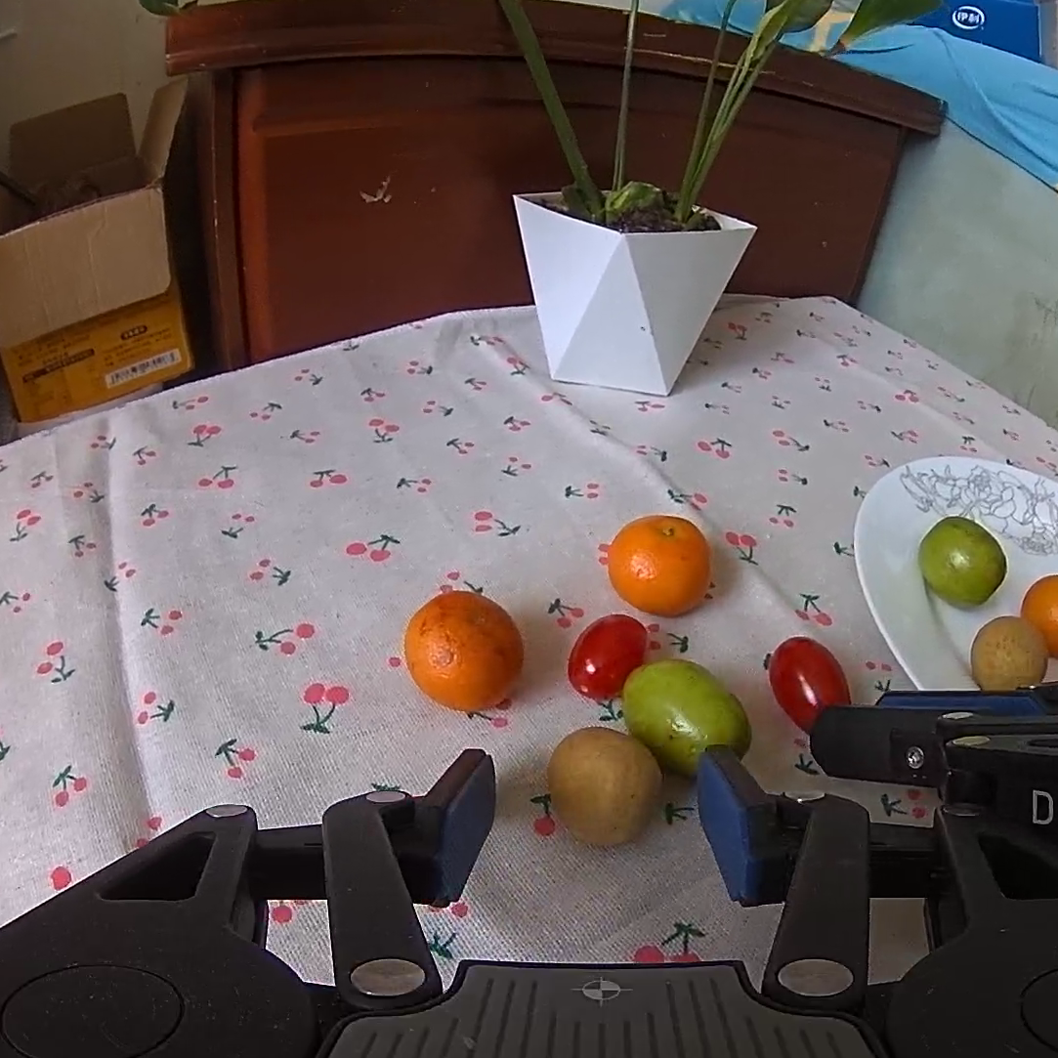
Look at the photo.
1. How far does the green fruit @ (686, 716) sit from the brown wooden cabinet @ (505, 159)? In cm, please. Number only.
28.8
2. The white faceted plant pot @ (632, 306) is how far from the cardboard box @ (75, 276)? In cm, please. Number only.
32.9
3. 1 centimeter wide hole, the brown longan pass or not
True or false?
False.
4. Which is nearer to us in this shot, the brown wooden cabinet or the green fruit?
green fruit
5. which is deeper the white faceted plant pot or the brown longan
white faceted plant pot
